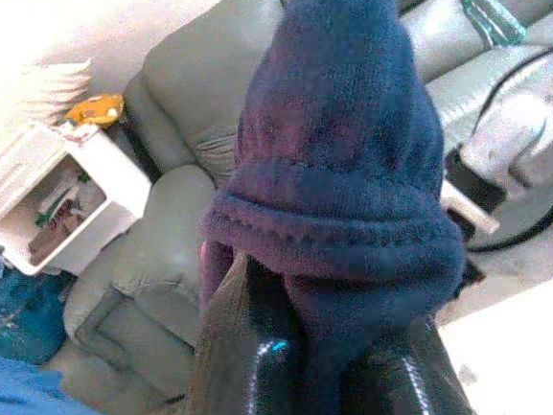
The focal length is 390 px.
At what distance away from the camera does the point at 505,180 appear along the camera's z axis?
0.956 ft

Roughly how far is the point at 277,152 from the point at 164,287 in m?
0.931

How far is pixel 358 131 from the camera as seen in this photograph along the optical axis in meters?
0.061

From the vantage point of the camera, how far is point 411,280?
63 millimetres

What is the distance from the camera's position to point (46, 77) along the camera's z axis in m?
1.205

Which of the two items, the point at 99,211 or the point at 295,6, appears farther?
the point at 99,211

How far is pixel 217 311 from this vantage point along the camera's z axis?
0.202 feet

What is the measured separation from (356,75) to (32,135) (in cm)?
110.5

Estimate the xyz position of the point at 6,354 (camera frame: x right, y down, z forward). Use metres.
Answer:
(-0.724, 0.393, 1.027)

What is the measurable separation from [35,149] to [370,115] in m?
1.122

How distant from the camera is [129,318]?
1013 mm

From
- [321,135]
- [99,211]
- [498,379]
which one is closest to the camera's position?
[321,135]

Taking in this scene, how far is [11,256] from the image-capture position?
3.361 ft

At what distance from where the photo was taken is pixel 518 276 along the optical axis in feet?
3.252

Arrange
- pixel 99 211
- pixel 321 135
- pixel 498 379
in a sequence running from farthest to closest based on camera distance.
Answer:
pixel 99 211 > pixel 498 379 > pixel 321 135

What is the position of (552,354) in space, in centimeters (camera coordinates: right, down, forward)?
(60.1, 31.9, 84.1)

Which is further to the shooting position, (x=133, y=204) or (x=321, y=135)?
(x=133, y=204)

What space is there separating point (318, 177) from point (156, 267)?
0.930 metres

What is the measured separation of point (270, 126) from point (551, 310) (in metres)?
1.084

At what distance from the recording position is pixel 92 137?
45.49 inches

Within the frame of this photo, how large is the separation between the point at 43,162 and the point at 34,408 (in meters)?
0.615

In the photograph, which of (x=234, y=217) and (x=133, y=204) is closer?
(x=234, y=217)

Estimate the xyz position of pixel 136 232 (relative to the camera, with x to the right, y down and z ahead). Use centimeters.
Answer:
(-38.4, 6.8, 105.5)
